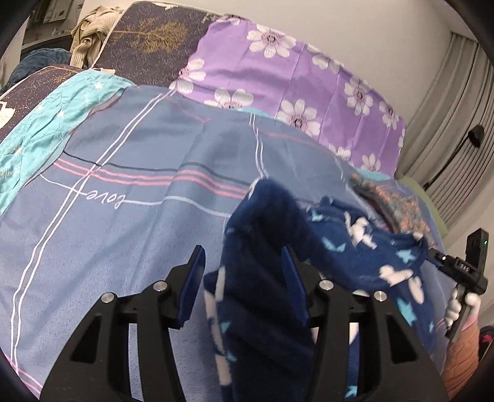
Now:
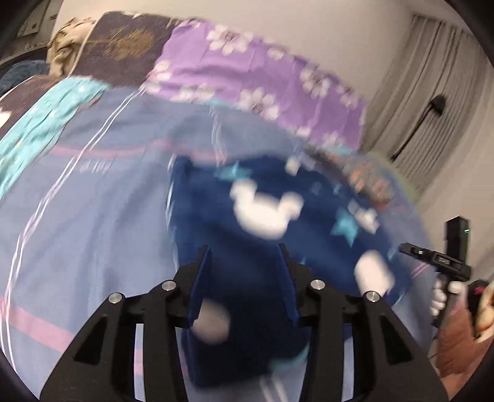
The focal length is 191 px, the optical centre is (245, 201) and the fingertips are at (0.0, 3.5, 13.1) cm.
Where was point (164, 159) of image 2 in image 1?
[198, 195]
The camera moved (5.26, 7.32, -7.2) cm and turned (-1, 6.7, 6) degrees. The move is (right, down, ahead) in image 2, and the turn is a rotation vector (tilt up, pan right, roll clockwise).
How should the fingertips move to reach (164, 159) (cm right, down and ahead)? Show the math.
In image 1: (198, 195)
Lens distortion: too large to triangulate
Estimated depth ≈ 30.8 cm
Right of the camera ≈ -14.3 cm
Down from the camera ≈ -7.5 cm
From the fingertips = (right, down, depth) - fingertips = (-14.3, -7.5, 30.8) - (0.0, 3.5, 13.1) = (-14.3, -11.0, 17.7) cm
Between the fingers? no
